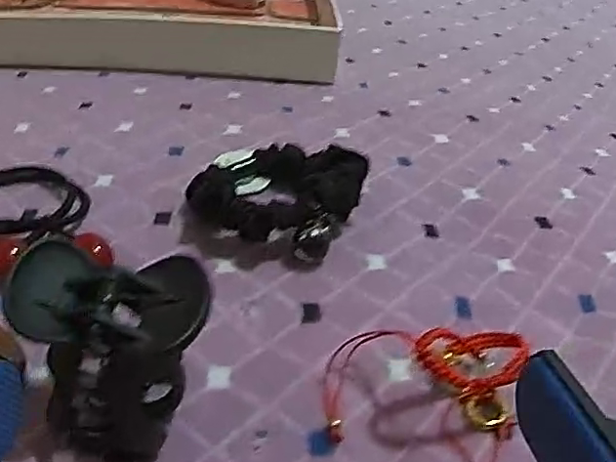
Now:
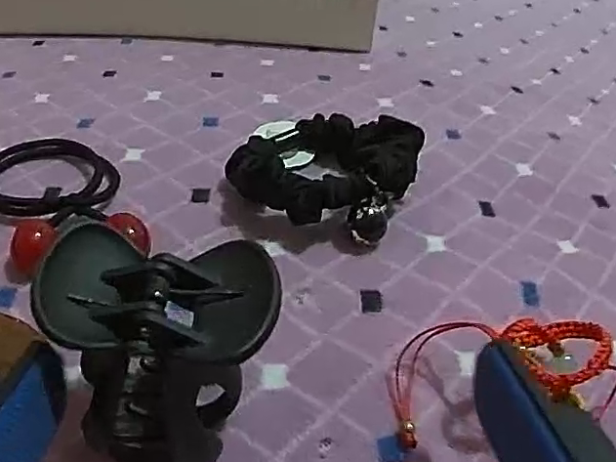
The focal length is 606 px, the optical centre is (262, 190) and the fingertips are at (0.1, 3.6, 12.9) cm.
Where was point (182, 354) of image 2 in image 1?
[124, 348]
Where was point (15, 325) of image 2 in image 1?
out of view
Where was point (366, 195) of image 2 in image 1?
[310, 218]
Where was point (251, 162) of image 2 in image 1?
[205, 188]
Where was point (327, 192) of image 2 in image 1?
[272, 216]
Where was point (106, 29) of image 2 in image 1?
[85, 62]
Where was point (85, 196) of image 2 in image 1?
[58, 218]
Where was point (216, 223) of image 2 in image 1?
[175, 242]
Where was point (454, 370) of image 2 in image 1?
[384, 375]
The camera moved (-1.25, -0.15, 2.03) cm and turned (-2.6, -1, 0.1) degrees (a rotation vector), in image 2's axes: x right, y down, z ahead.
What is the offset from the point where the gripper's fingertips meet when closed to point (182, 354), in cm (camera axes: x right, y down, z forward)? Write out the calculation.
Match in image 1: (124, 348)
Lens distortion: too large to triangulate
Estimated depth ≈ 10.8 cm
Right of the camera = (x - centre x) × depth / focal length = (182 - 262) × 10.8 / 606 = -1.4 cm
Down from the camera = (y - centre y) × depth / focal length = (354 - 190) × 10.8 / 606 = 2.9 cm
Offset = (right, down, depth) - fingertips = (-1.4, 2.9, 10.8) - (0.1, 3.6, 12.9) = (-1.5, -0.7, -2.1) cm
Is that point where the fingertips would close? maybe
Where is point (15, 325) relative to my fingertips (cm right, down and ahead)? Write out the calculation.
Match in image 1: out of view, so can't triangulate
Estimated depth ≈ 14.7 cm
Right of the camera ≈ -6.5 cm
Down from the camera ≈ 3.6 cm
Offset = (right, down, depth) - fingertips = (-6.5, 3.6, 14.7) - (0.1, 3.6, 12.9) = (-6.6, 0.0, 1.8) cm
Is that point where the fingertips would close? no
